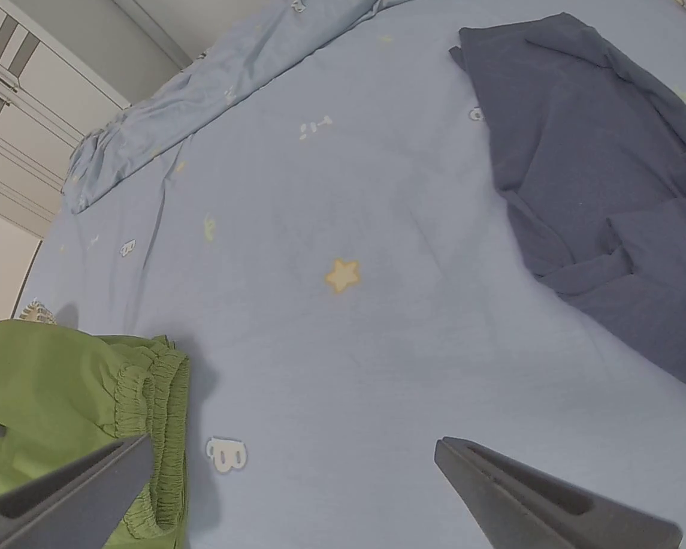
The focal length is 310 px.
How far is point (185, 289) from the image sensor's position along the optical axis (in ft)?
1.205

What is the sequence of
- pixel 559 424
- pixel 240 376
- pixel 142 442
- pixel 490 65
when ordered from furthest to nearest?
pixel 490 65
pixel 240 376
pixel 559 424
pixel 142 442

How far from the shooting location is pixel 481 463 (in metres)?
0.071

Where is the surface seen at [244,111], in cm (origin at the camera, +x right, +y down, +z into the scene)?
(-17.7, -31.3, 53.2)

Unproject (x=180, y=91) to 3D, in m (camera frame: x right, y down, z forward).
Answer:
(-0.367, -0.442, 0.609)

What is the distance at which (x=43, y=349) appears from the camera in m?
0.206

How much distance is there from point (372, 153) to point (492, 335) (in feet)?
0.759

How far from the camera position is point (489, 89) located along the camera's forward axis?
0.311 meters

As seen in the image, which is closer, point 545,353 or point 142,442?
point 142,442

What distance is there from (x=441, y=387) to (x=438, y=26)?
0.526m

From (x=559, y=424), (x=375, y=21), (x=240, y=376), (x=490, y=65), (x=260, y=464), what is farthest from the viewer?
(x=375, y=21)

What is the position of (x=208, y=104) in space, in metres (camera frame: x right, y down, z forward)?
(-0.278, -0.375, 0.585)

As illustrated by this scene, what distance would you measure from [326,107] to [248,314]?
315 millimetres

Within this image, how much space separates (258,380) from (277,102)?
458mm

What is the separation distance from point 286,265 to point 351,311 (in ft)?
0.304

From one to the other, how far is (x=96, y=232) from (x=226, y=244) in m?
0.531

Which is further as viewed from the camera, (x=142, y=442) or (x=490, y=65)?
(x=490, y=65)

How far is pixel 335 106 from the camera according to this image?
1.360ft

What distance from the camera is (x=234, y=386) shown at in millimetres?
275

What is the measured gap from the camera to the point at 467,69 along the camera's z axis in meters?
0.336

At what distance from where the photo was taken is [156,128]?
25.29 inches

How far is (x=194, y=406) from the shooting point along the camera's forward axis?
28.0 cm

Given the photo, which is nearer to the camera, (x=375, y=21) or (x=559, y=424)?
(x=559, y=424)
